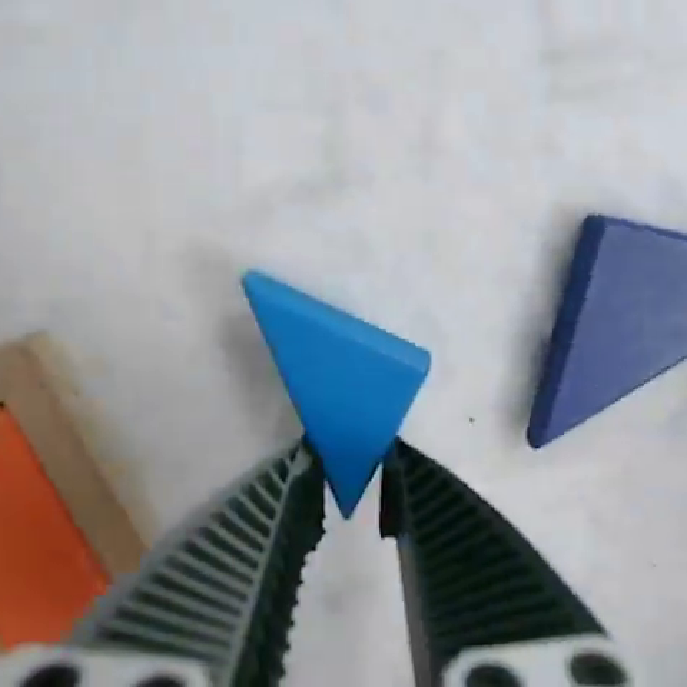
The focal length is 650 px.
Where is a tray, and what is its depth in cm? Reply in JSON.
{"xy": [62, 421], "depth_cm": 12.4}
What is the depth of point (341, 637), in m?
0.144
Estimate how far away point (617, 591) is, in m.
0.143
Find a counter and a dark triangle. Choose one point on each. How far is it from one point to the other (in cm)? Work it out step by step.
Counter: pixel (342, 129), depth: about 11.1 cm
Dark triangle: pixel (649, 322), depth: about 12.1 cm
Offset across the image: about 6.5 cm
Depth offset = 12.1 - 11.1 = 1.0 cm
Distance = sqrt(offset across the image^2 + depth offset^2) = sqrt(6.5^2 + 1.0^2) = 6.6 cm
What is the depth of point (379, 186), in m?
0.114
